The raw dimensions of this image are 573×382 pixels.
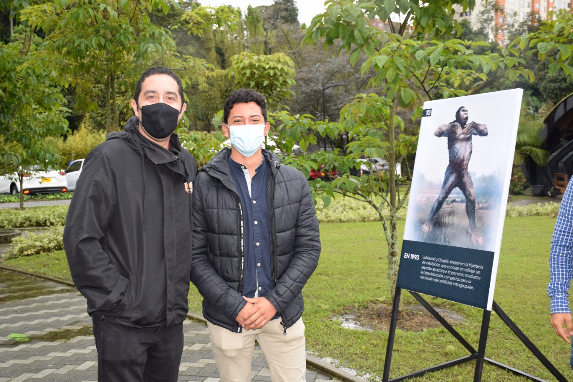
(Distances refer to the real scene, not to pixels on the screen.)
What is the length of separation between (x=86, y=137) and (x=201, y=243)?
30757 millimetres

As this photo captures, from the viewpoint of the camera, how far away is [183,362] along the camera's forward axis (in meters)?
4.70

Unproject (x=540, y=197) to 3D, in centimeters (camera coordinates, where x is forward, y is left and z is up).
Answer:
(2111, -1082, -29)

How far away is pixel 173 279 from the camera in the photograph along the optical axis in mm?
2529

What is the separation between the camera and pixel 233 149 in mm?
3062

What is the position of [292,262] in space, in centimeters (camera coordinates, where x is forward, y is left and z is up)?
(288, -4, -42)

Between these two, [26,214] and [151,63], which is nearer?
[151,63]

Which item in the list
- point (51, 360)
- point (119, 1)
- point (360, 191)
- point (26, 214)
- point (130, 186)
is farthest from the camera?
point (26, 214)

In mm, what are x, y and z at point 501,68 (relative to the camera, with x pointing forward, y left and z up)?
(4770, -2073, 1182)

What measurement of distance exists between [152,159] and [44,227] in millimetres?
13687

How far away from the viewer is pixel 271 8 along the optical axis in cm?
5331

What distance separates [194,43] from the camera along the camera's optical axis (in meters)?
46.6

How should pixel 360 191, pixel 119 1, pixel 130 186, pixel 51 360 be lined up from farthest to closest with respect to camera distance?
1. pixel 119 1
2. pixel 360 191
3. pixel 51 360
4. pixel 130 186

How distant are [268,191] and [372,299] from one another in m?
4.01

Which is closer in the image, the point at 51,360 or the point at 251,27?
the point at 51,360

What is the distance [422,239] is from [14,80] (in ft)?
24.0

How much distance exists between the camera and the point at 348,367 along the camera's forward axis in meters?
4.38

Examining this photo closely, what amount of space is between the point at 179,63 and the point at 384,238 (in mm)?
6072

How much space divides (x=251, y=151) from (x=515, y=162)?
66.9ft

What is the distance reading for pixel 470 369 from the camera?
435 centimetres

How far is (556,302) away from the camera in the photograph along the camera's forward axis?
2.60 metres

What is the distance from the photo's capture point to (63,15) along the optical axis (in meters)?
6.62

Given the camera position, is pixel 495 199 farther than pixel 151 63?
No
